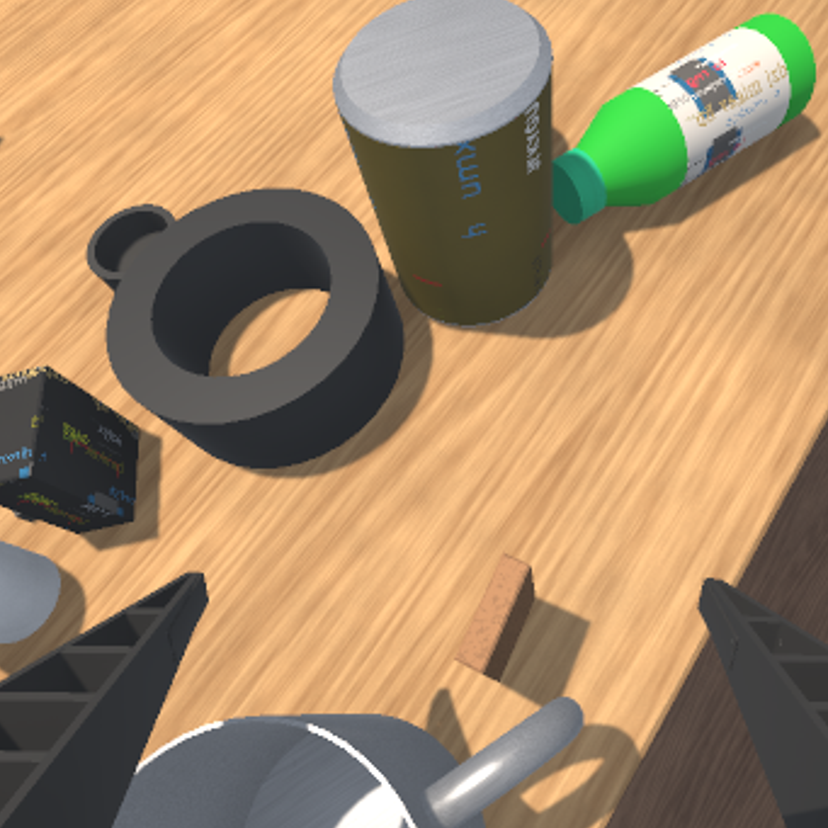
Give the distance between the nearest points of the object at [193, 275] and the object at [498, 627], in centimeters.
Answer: Around 9 cm.
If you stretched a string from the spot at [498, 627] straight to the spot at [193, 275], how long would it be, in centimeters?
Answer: Around 20 cm.
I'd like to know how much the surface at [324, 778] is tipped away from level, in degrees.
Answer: Around 0 deg.
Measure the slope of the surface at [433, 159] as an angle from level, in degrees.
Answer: Around 90 deg.
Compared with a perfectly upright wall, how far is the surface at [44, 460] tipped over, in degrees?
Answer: Around 1 deg.
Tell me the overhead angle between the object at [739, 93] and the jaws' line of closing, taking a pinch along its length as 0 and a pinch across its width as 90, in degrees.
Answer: Around 33 deg.
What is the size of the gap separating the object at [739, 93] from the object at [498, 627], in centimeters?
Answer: Around 16 cm.
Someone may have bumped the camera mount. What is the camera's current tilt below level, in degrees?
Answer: Around 62 deg.
